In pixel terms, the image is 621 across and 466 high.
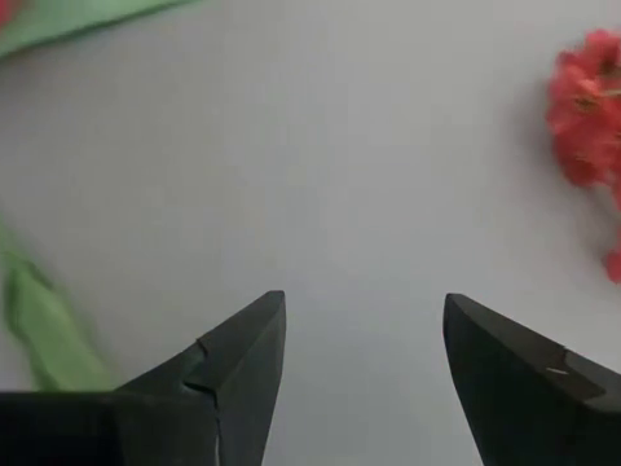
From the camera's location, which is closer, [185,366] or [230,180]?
[185,366]

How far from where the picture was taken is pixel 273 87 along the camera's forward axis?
20.9 centimetres

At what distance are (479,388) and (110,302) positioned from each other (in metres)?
0.15

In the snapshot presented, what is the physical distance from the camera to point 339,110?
0.681 ft

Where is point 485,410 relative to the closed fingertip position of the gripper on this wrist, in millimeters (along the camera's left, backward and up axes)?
(-20, 27, -17)

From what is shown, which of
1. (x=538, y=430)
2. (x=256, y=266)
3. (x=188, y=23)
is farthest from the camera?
(x=188, y=23)

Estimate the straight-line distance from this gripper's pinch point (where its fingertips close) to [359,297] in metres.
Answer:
0.08

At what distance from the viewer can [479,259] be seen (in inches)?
7.60

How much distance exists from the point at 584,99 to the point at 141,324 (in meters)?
0.21

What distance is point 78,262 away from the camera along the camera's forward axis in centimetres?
18.5

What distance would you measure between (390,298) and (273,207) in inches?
2.65

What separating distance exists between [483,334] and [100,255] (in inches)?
6.46

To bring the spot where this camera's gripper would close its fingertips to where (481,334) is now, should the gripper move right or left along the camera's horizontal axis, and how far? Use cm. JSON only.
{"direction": "right", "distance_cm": 1.9}

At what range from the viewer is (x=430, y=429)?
0.571 ft

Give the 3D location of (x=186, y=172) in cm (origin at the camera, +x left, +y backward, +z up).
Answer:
(5.7, -19.7, 2.8)

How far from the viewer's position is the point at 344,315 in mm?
184

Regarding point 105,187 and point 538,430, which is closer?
point 538,430

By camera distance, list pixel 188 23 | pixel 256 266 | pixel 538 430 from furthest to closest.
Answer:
1. pixel 188 23
2. pixel 256 266
3. pixel 538 430

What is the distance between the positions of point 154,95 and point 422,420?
19.3cm

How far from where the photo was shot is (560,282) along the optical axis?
0.19 metres

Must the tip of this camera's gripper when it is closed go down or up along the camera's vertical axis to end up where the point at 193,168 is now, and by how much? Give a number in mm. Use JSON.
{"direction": "up", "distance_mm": 49}

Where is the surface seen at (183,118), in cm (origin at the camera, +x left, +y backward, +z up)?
(6.1, -20.3, 5.5)

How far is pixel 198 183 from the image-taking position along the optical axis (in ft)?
0.64

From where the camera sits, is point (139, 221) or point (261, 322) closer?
point (261, 322)

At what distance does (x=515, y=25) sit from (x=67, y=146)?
0.787ft

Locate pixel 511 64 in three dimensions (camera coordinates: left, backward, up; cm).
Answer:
(-10.9, -22.0, 9.1)

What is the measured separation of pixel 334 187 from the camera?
0.650ft
